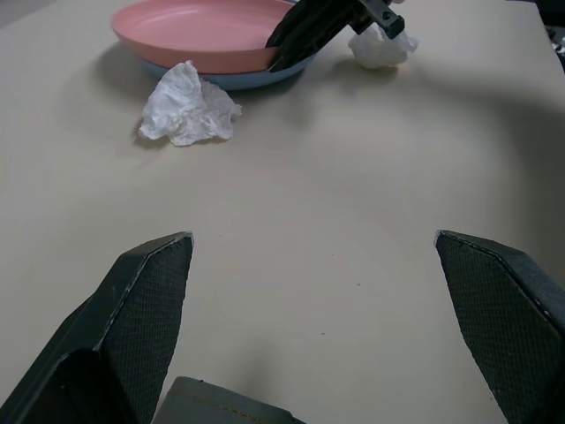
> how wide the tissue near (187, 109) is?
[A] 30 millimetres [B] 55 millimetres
B
